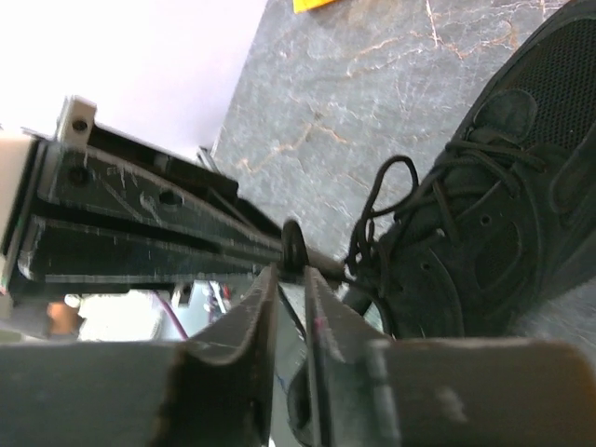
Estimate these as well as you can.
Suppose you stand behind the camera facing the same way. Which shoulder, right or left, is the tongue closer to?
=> Right.
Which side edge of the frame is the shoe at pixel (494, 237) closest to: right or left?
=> Right.
